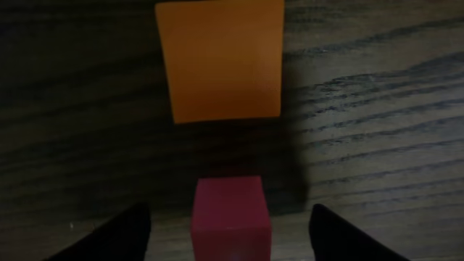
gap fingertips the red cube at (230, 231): 27 mm
